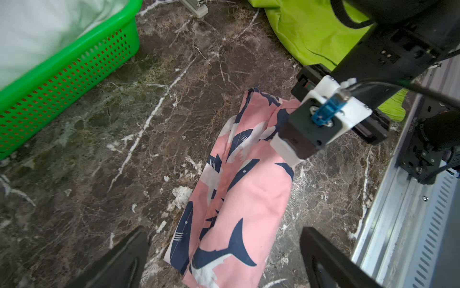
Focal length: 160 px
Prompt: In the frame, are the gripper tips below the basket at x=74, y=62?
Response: Yes.

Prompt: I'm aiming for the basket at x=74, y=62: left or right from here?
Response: Left.

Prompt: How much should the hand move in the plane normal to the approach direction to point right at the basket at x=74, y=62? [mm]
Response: 207 mm to the left, 81 mm up.

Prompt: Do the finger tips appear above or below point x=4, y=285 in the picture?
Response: Above.

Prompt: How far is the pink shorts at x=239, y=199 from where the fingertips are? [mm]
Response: About 102 mm.

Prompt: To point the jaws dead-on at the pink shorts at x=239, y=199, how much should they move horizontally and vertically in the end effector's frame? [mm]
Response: 16 mm to the right, 57 mm down.

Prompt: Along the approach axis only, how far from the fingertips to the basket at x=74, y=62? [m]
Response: About 0.181 m.

